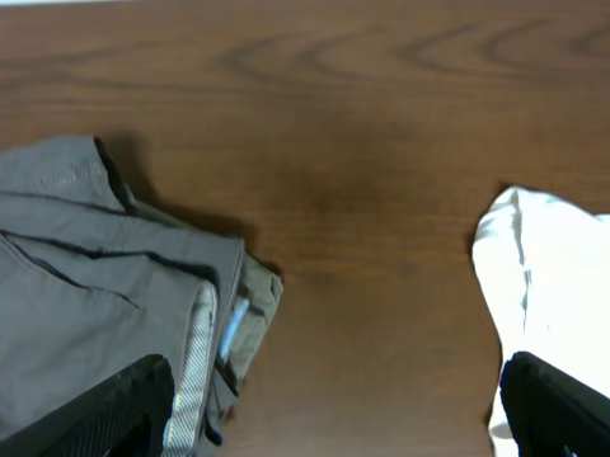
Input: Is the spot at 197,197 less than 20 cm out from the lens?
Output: No
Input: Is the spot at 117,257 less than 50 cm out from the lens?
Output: Yes
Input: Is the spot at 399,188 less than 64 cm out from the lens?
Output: Yes
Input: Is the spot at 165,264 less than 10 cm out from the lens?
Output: No
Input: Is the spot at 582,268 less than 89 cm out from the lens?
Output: Yes
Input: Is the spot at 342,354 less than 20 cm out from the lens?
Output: No
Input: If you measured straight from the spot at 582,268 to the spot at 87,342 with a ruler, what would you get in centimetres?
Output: 41.7 cm
